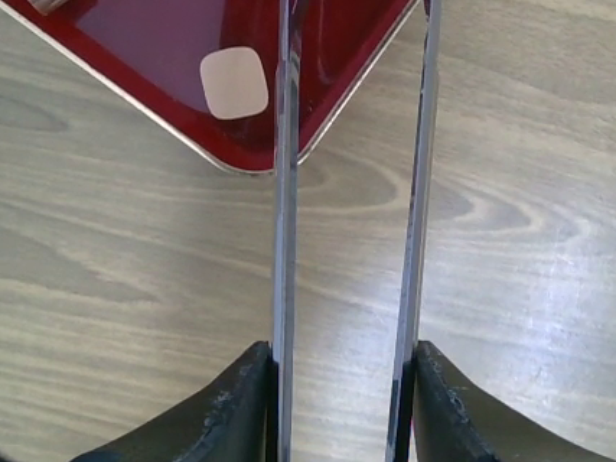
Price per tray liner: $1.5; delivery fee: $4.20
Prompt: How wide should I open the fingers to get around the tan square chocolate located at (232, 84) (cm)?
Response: 2.6 cm

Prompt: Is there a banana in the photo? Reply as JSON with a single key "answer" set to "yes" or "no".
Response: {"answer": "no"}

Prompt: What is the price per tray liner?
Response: Each tray liner costs $1.5.

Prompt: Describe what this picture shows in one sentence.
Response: A gripper with two long metal fingers and black mounts is held over a wood-grain surface, with a dark red tray holding a small pale, rounded square item at the top.

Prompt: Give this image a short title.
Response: Gripper Near a Red Tray

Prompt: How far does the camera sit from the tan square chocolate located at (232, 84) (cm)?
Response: 23.6 cm

